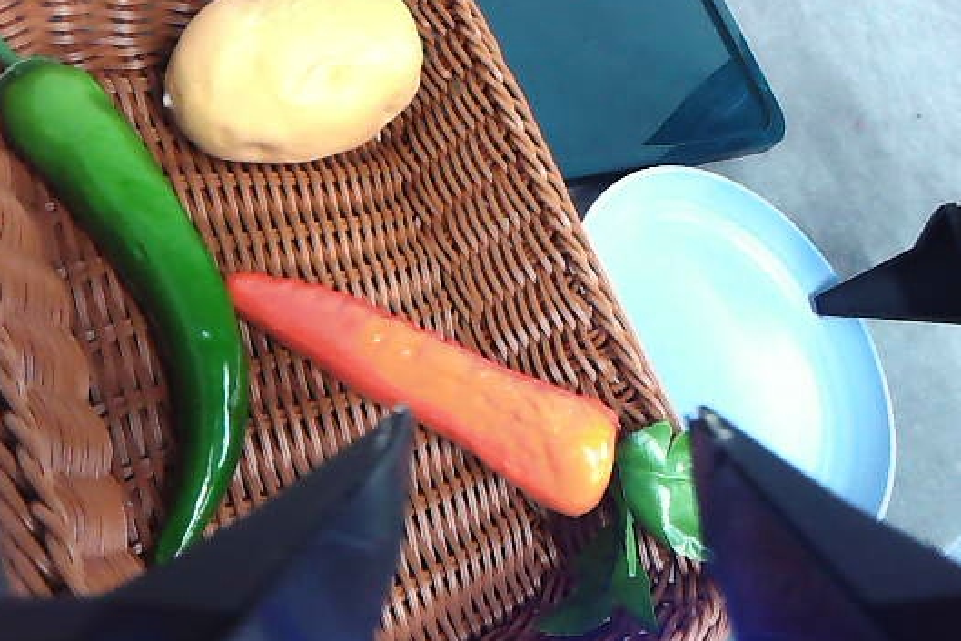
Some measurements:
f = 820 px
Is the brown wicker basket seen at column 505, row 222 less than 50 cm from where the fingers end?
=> Yes
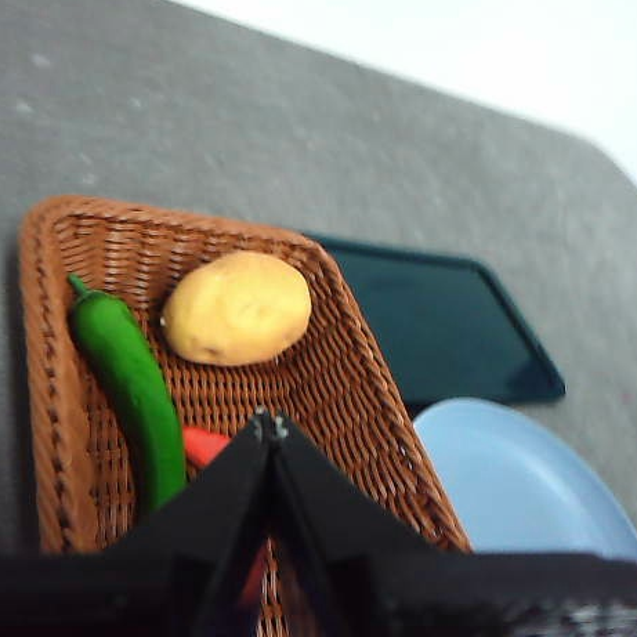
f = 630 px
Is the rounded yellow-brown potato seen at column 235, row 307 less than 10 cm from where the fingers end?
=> No
